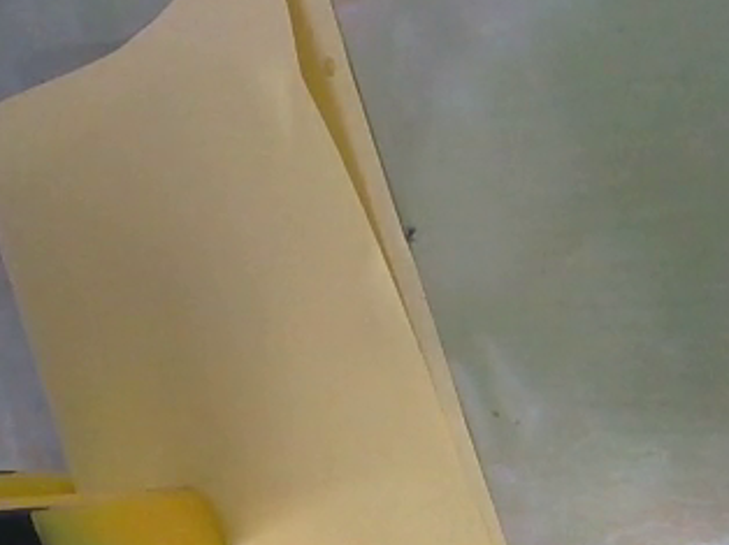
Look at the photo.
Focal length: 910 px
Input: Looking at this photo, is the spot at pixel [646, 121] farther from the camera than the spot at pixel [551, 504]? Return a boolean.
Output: False
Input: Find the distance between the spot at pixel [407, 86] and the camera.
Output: 0.124 metres.
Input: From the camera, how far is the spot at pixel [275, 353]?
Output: 0.158 metres.
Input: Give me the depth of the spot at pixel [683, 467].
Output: 0.104 metres.
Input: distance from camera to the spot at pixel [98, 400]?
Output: 0.210 metres.
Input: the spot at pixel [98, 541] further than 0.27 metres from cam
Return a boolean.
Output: False
